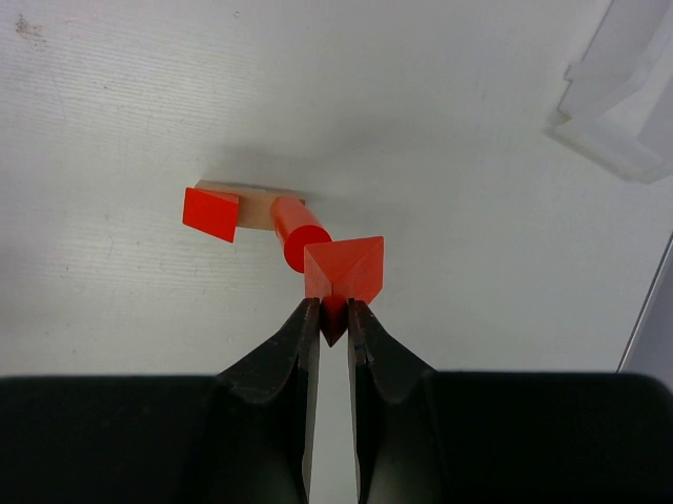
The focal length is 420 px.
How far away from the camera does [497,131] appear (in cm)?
37.3

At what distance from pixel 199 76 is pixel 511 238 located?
1.044 feet

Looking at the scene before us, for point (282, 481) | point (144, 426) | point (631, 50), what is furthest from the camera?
point (631, 50)

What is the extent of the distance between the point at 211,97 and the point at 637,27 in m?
0.335

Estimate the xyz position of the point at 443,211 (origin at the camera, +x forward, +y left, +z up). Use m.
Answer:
(0.384, -0.102, 0.036)

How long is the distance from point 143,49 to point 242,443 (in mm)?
323

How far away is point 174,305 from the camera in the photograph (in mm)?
355

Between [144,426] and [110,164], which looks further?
[110,164]

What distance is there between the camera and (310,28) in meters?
0.315

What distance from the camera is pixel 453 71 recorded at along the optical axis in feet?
1.143

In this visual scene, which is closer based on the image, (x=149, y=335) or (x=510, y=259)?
(x=149, y=335)

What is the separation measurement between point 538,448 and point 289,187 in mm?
328

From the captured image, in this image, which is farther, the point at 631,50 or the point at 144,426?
the point at 631,50

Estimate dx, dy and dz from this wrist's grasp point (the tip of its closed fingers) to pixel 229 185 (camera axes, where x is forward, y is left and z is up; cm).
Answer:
(18.7, 8.4, 7.4)

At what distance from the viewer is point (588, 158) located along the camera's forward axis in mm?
402

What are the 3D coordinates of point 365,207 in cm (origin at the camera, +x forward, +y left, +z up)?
(36.7, -2.9, 3.8)

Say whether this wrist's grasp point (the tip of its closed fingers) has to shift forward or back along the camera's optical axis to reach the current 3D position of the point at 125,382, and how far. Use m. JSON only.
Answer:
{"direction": "back", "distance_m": 0.115}

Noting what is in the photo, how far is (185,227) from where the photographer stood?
1.111ft

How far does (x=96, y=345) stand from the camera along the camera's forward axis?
13.82 inches

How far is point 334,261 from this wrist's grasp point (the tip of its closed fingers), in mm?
21

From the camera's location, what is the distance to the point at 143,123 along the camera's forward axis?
0.309m

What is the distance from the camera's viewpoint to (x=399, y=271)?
0.393m

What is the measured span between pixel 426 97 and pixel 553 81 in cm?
12.4

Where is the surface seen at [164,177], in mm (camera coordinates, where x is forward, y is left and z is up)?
(324, 132, 57)

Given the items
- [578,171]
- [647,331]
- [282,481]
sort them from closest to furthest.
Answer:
[282,481] < [578,171] < [647,331]

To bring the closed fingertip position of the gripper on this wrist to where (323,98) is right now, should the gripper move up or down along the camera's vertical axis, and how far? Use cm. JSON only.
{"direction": "up", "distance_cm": 14.3}

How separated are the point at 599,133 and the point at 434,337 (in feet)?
0.782
